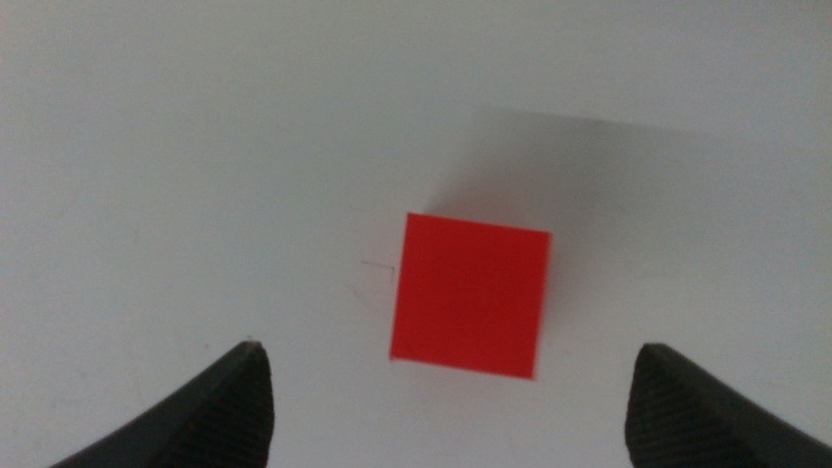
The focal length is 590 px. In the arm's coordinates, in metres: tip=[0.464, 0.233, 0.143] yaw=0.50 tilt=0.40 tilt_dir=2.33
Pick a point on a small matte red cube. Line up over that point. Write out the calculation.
Small matte red cube: at (472, 277)
Where the gripper would land: (463, 333)
Gap right in the picture ≈ 0.002 m
Gap up in the picture ≈ 0.019 m
Picture right, in the arm's axes = (cos(yaw), sin(yaw)) = (cos(0.50), sin(0.50)) = (0.878, 0.479)
Picture up, in the arm's axes = (-sin(yaw), cos(yaw)) = (-0.479, 0.878)
Move = gap right × picture right + gap up × picture up = 0.002 × (0.878, 0.479) + 0.019 × (-0.479, 0.878) = (-0.007, 0.018) m
New position = tip + move = (0.464, 0.233) + (-0.007, 0.018) = (0.457, 0.251) m
Distance to move = √((-0.007)² + 0.018²) = 0.019 m
Lined up already (within 0.02 m)? 0.019 < 0.02, so yes
